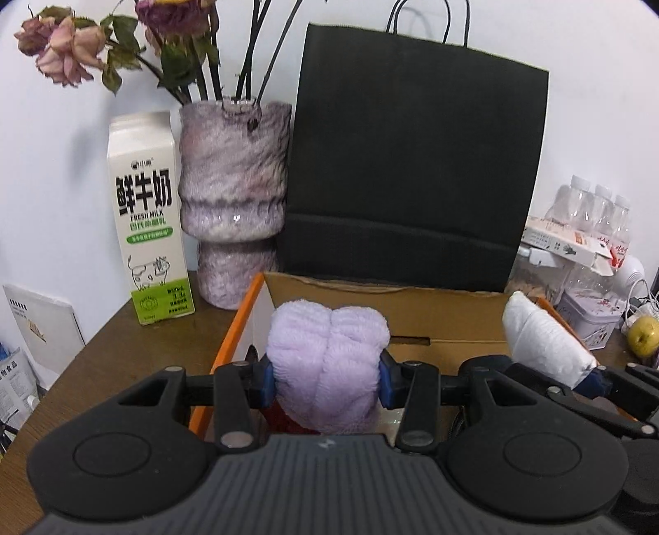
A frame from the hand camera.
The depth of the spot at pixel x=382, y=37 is 22 centimetres.
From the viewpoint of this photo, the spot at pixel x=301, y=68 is 24 centimetres away.
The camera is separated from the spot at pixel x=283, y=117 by 28 centimetres.
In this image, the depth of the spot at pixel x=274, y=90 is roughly 35 centimetres.
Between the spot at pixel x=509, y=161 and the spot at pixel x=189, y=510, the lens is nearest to the spot at pixel x=189, y=510.
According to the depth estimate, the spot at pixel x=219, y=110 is 25 centimetres from the camera.
